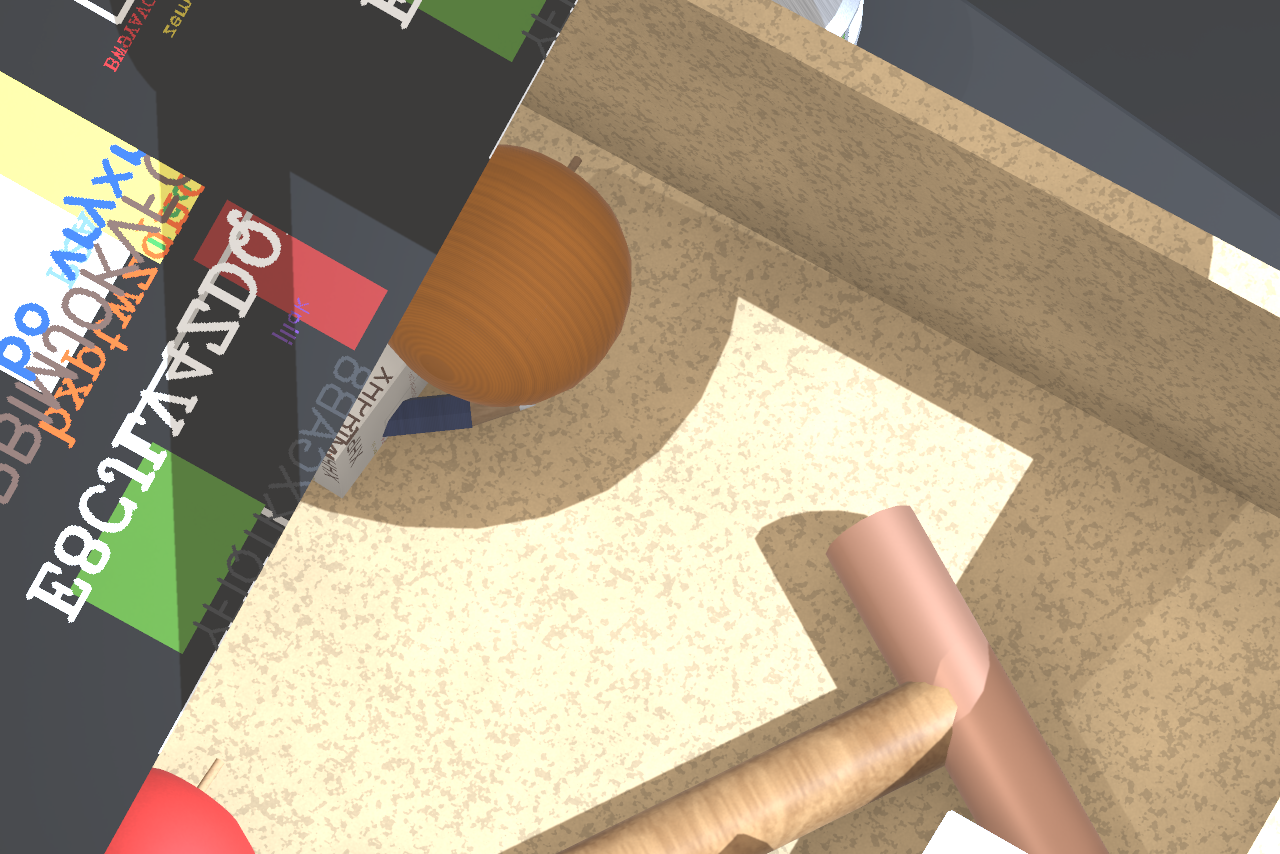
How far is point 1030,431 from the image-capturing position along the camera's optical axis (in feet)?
3.887

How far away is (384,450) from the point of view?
118.4 cm

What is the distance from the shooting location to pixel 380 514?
3.862ft

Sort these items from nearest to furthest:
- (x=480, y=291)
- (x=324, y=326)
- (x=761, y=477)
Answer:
(x=324, y=326) < (x=480, y=291) < (x=761, y=477)

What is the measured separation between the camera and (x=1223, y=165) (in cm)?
220.2

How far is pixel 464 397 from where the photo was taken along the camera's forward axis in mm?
1136

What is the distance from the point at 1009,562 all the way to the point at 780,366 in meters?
0.085

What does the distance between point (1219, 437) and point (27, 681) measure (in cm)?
33.5

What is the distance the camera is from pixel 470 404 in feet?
3.866

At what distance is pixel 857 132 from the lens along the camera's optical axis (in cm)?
111.5

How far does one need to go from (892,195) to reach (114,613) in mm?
248

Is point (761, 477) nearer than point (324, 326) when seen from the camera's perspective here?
No

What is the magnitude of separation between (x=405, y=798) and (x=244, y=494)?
14.7 centimetres

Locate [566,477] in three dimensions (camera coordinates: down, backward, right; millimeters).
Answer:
(14, -1181, -20)

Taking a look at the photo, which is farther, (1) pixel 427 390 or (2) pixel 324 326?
(1) pixel 427 390

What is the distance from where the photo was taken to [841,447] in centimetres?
118.3

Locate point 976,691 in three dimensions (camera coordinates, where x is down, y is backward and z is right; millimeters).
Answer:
(70, -1128, 89)

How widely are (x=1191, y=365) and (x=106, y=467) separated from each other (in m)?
0.291

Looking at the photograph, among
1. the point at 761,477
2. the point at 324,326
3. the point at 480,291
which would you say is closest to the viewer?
the point at 324,326

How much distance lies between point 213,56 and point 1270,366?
0.282 m

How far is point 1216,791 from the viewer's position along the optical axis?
45.07 inches

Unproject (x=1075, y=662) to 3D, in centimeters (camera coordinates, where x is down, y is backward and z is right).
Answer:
(6.4, -115.9, 11.8)

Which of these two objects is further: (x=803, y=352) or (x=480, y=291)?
(x=803, y=352)
